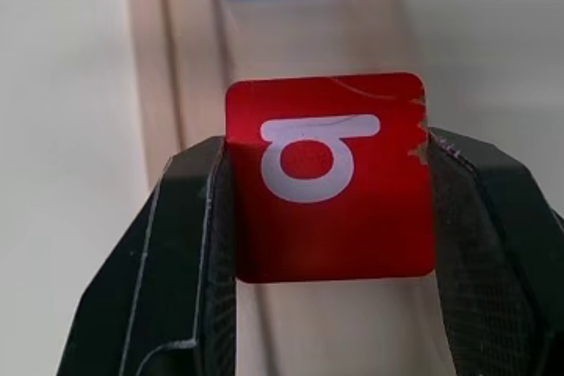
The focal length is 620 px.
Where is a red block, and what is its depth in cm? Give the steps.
Position in the image: (328, 151)
Edges: (323, 78), (335, 279)
Size in the image = sqrt((335 - 323)^2 + (279 - 78)^2) = 201 px
True size ≈ 3.2 cm
Distance = focal length * true size / size in the image = 620 * 3.2 / 201 = 9.9 cm
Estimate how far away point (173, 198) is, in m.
0.077
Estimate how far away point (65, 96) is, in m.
0.141
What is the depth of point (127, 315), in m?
0.063
